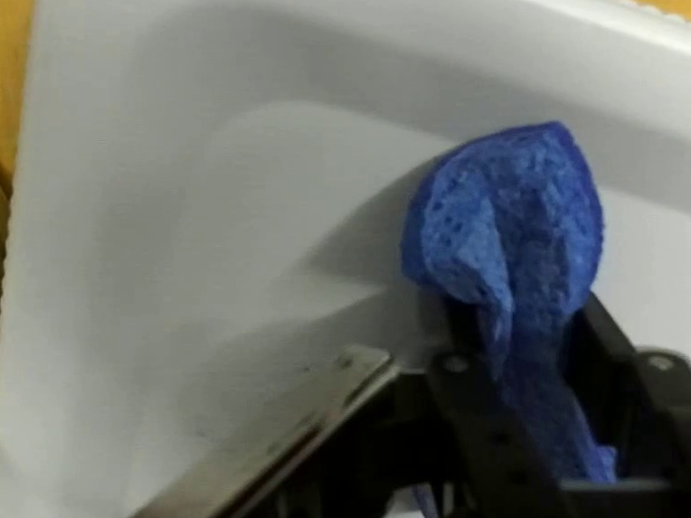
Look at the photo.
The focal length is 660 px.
1. distance from camera to the spot at (485, 136)?
(a) 26.2 cm (b) 15.8 cm
b
2. distance from camera to the spot at (156, 183)?
(a) 17.7 cm (b) 32.4 cm (c) 9.7 cm
a
3. distance from camera to the spot at (442, 127)?
(a) 5.3 cm (b) 9.3 cm (c) 16.3 cm (d) 3.0 cm
c
